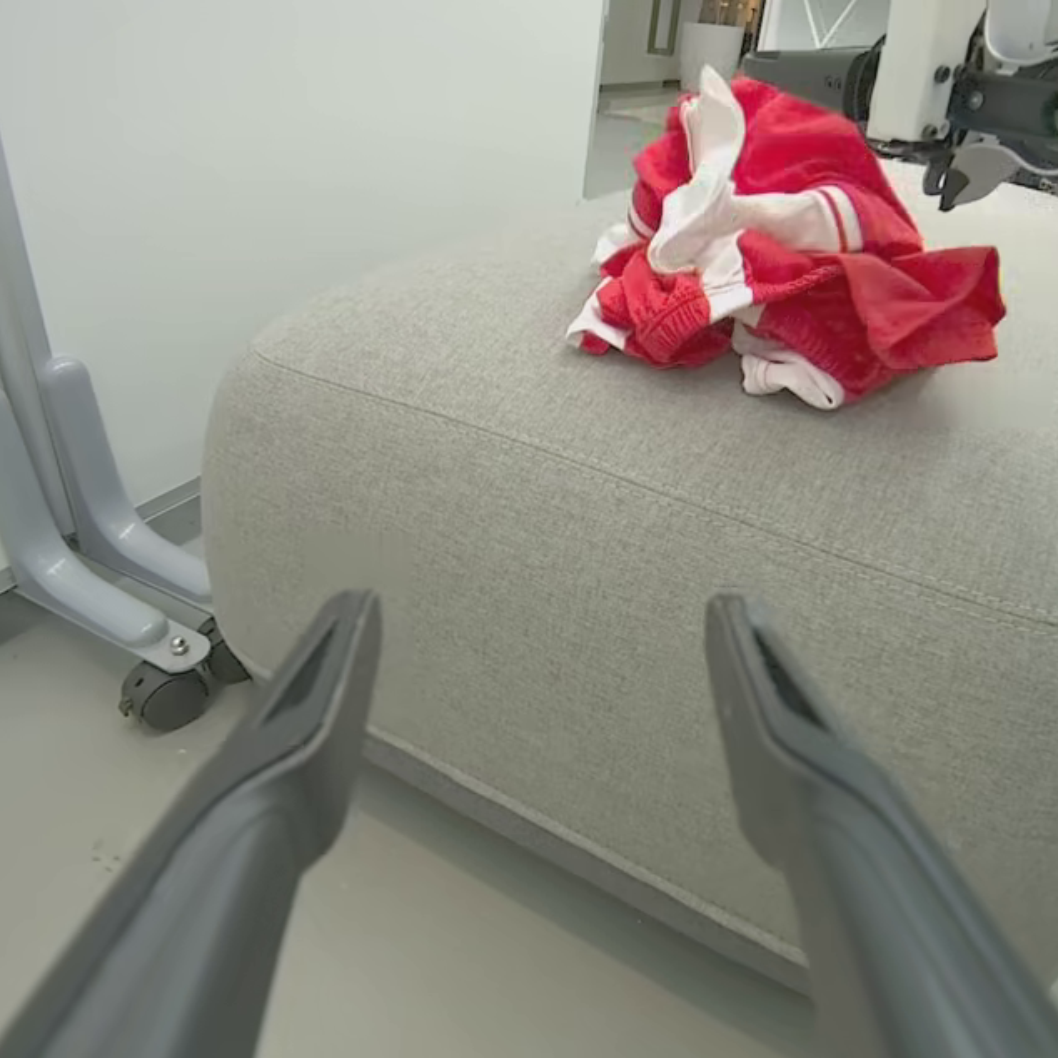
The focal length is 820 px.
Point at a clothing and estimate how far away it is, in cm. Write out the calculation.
Position in the image: (786, 252)
Opposite edges: (626, 205), (1002, 299)
Size in the image = sqrt((1002 - 626)^2 + (299 - 205)^2) = 388 px
Physical size ≈ 19.8 cm
Distance from the camera = focal length * physical size / size in the image = 820 * 19.8 / 388 = 41.8 cm
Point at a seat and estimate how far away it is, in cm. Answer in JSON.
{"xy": [753, 551], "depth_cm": 35.6}
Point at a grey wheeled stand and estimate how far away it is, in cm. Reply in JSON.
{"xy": [34, 451], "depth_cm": 66.2}
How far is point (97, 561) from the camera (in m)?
0.727
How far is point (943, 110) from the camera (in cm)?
35.3
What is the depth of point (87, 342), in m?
0.677
